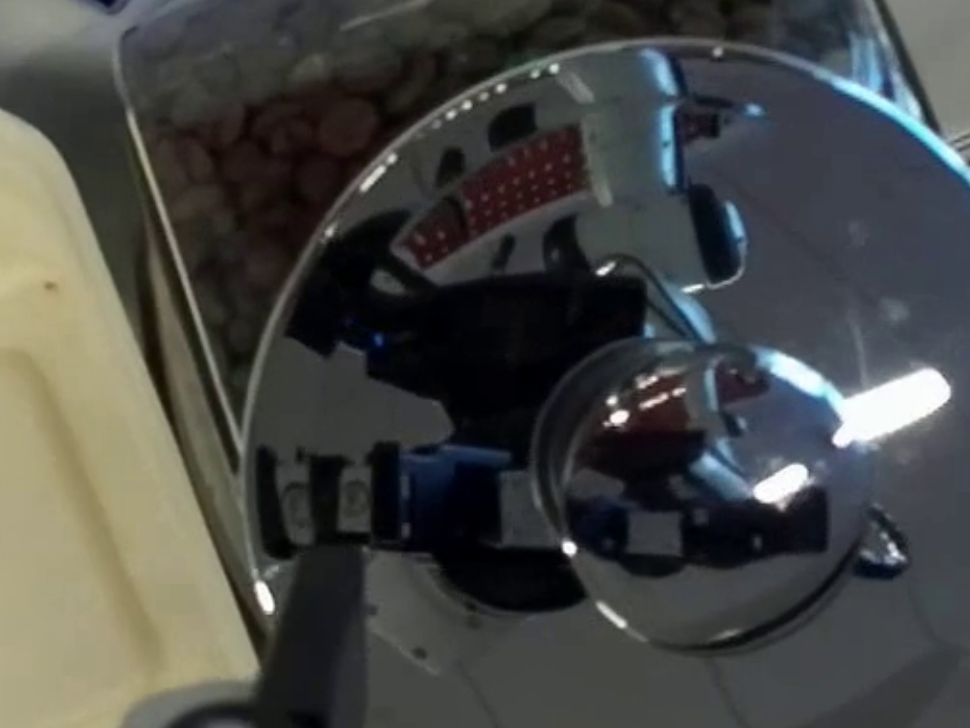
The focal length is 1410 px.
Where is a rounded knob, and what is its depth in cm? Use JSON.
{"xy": [698, 452], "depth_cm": 20.0}
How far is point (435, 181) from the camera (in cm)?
21.0
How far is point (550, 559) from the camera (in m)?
0.20
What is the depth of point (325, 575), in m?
0.14
